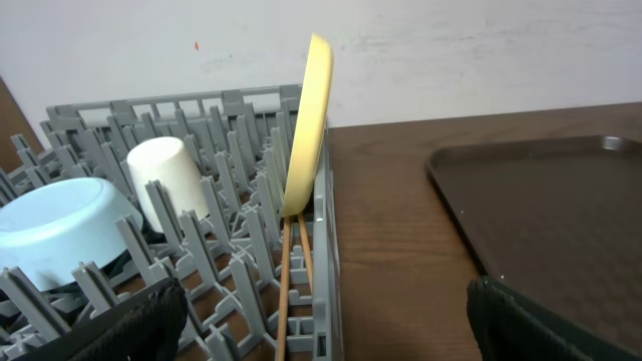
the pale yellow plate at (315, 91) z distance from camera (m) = 0.250
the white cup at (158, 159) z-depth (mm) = 319
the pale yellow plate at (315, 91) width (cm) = 2.1
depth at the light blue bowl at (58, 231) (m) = 0.253
